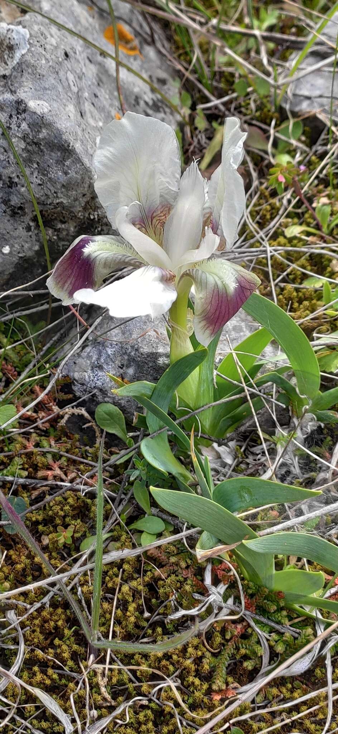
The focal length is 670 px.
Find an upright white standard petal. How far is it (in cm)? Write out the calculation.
Pixel: (228, 184)
Opposite edges: (228, 247), (234, 117)
Size in the image = sqrt((234 - 228)^2 + (247 - 117)^2) = 130 px
Real size ≈ 5.2 cm
Distance = focal length * real size / size in the image = 670 * 5.2 / 130 = 26.8 cm
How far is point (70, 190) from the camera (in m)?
0.365
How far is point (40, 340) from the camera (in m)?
0.397
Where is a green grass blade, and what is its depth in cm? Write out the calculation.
Pixel: (97, 547)
Opposite edges: (95, 638), (103, 431)
Size in the image = sqrt((103 - 95)^2 + (638 - 431)^2) = 207 px
Real size ≈ 8.2 cm
Distance = focal length * real size / size in the image = 670 * 8.2 / 207 = 26.5 cm
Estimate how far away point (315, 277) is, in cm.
41.5
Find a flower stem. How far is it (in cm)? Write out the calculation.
Pixel: (182, 346)
Opposite edges: (178, 295), (191, 406)
Size in the image = sqrt((191 - 178)^2 + (406 - 295)^2) = 112 px
Real size ≈ 5.0 cm
Distance = focal length * real size / size in the image = 670 * 5.0 / 112 = 29.9 cm
